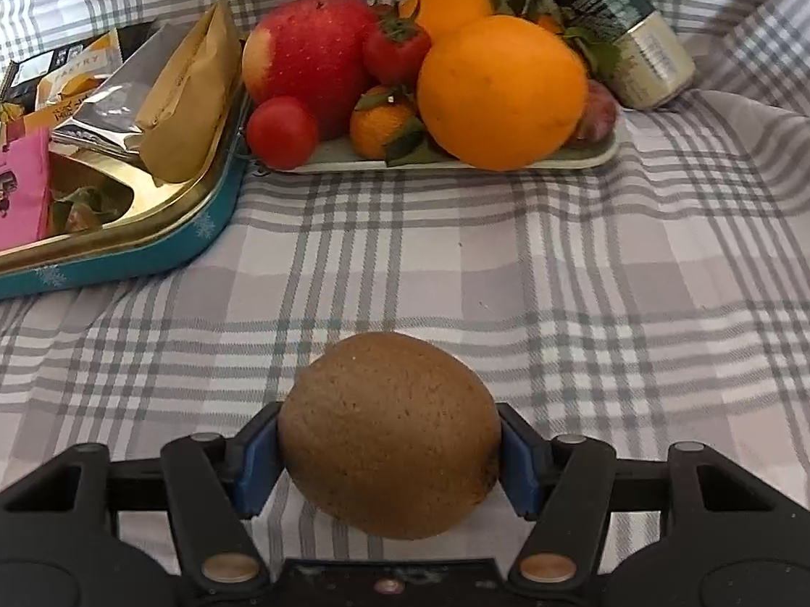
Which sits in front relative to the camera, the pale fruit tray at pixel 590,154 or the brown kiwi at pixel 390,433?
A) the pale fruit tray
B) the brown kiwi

B

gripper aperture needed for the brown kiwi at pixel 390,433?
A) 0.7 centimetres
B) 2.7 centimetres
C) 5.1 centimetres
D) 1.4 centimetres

C

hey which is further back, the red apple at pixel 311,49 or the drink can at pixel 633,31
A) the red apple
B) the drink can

B

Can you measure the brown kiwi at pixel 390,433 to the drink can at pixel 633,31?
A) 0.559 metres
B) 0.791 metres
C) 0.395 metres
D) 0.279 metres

D

